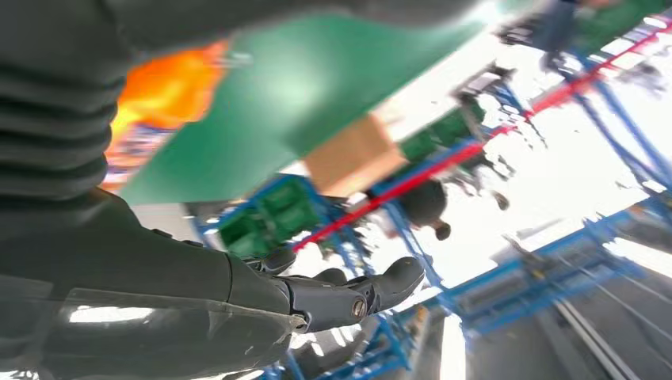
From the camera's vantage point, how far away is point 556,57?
3.068 feet

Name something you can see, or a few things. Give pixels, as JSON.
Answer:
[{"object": "orange bottle", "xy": [170, 88]}]
